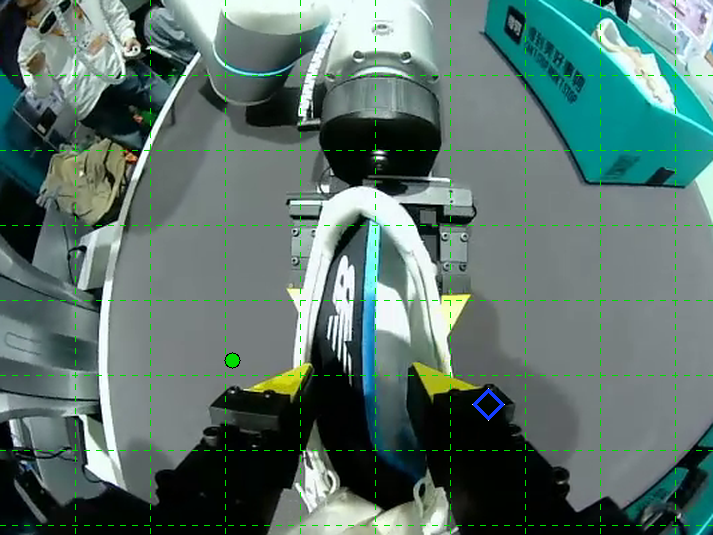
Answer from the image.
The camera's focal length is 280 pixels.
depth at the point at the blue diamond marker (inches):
3.0
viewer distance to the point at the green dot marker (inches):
9.2
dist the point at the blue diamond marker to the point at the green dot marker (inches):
8.9
